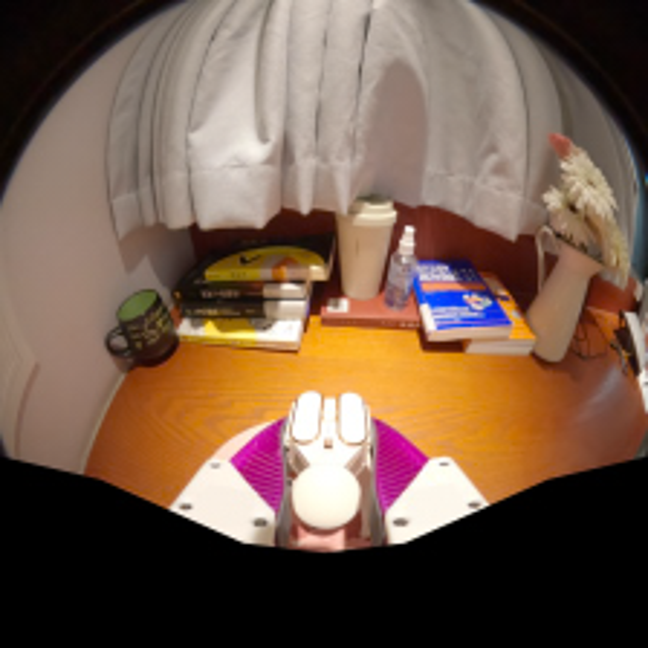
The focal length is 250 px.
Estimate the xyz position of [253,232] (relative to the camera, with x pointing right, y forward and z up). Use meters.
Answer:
(-0.146, 0.482, 0.185)

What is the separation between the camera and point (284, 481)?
84 mm

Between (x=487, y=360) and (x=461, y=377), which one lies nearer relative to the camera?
(x=461, y=377)

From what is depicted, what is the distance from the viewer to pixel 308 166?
0.243 m

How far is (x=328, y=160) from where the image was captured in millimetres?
242

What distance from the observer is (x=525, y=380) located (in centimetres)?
30.2

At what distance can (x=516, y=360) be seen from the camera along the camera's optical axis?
1.100ft

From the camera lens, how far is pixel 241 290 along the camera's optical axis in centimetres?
37.4

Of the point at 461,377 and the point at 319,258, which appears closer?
the point at 461,377

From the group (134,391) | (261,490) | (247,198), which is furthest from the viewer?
(134,391)

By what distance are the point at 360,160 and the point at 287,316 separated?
0.790ft

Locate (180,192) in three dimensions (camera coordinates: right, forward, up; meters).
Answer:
(-0.165, 0.227, 0.150)

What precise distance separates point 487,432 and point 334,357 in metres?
0.241

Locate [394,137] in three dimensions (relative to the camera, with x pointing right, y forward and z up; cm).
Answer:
(9.6, 26.6, 25.4)

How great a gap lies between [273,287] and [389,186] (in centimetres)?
23.5

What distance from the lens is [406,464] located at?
9.2cm

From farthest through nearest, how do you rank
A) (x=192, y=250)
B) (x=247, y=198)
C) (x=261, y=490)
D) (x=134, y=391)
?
(x=192, y=250) → (x=134, y=391) → (x=247, y=198) → (x=261, y=490)

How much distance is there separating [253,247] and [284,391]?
0.283 m

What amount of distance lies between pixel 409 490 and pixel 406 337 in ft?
1.088

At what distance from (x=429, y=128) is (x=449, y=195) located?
0.130 meters

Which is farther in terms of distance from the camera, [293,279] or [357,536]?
[293,279]

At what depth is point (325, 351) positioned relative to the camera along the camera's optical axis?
1.212 feet

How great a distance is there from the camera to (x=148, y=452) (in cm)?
23.0
